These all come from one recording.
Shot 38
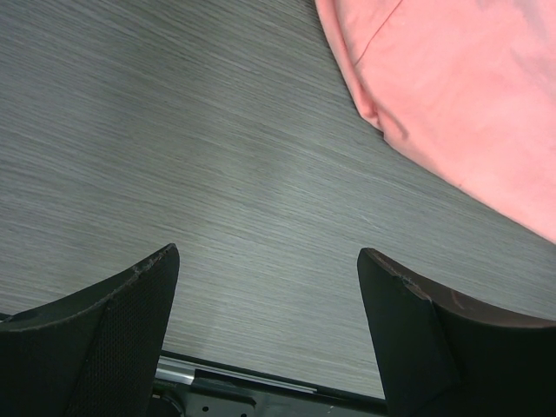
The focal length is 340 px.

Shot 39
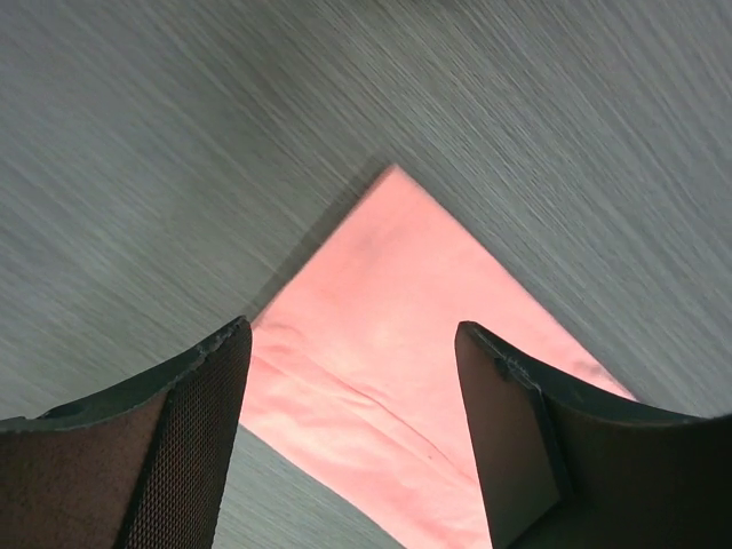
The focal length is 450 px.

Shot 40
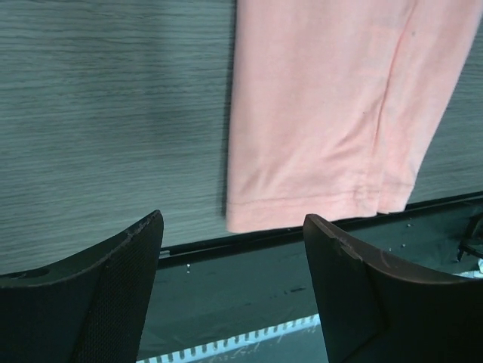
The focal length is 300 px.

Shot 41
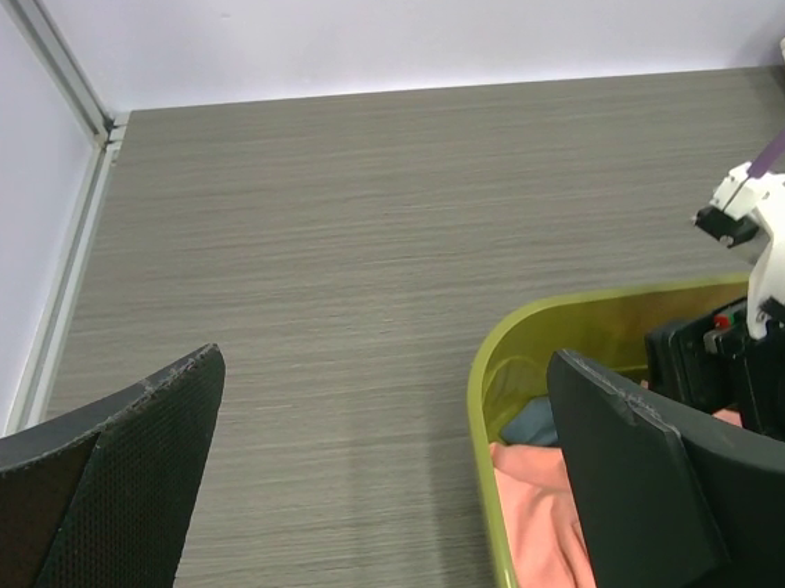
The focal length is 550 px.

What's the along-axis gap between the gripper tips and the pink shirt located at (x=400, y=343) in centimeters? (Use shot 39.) 6.7
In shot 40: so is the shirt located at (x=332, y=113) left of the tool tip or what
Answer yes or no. no
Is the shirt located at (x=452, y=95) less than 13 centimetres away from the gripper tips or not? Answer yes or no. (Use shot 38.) no
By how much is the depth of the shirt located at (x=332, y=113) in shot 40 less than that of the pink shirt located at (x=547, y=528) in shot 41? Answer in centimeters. 15.4
